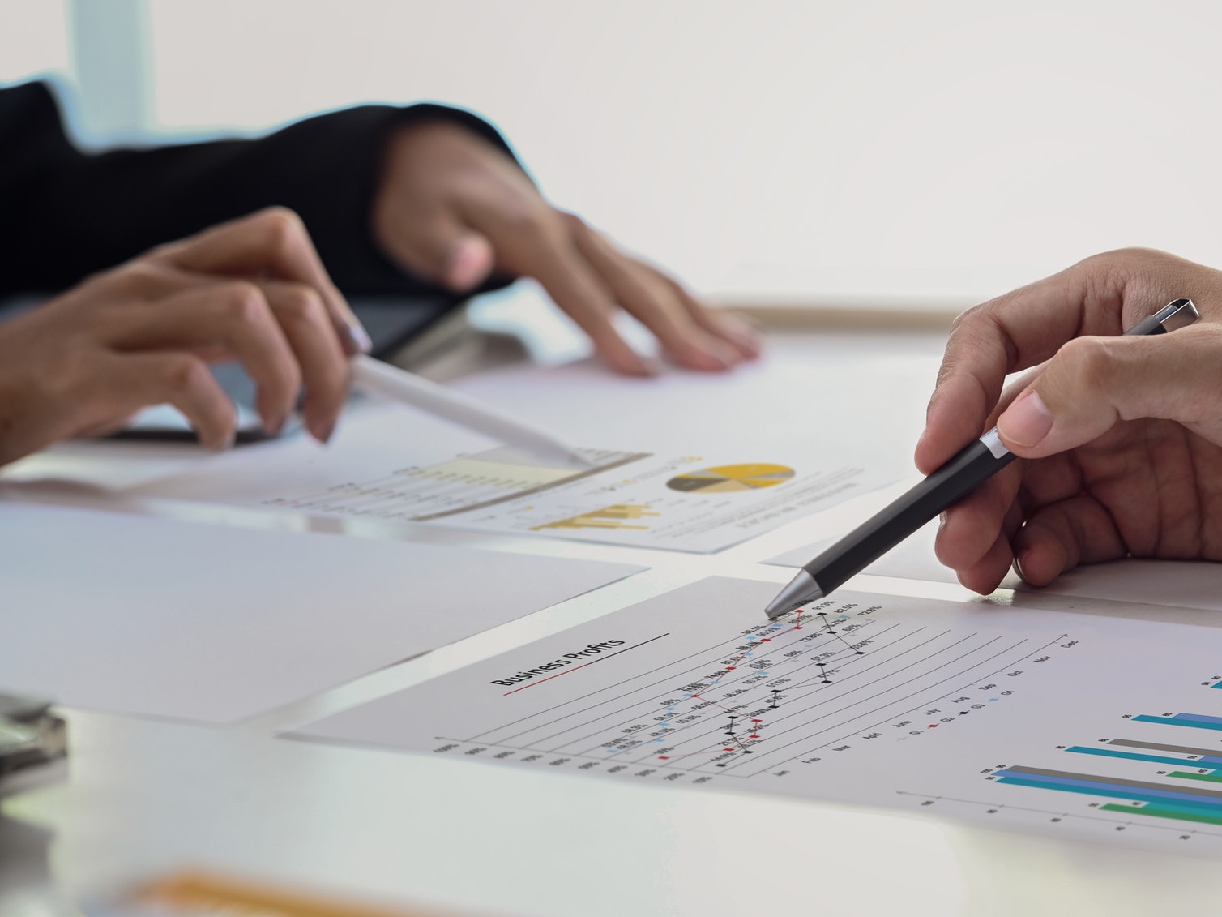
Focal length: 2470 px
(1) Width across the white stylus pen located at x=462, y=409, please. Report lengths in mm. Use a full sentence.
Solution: The true width of the white stylus pen located at x=462, y=409 is 11 mm.
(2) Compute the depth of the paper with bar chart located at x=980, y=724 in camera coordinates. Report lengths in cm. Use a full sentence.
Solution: Measured from the camera, the paper with bar chart located at x=980, y=724 is 62.0 cm away.
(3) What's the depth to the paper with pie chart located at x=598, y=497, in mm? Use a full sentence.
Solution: The paper with pie chart located at x=598, y=497 lies at roughly 847 mm from the camera.
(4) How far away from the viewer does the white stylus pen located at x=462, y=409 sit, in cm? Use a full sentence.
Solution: The range from the camera to the white stylus pen located at x=462, y=409 is 90.7 cm.
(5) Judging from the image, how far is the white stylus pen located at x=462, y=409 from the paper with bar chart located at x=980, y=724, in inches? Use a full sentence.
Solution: The estimated distance from the paper with bar chart located at x=980, y=724 to the white stylus pen located at x=462, y=409 is 13.5 in.
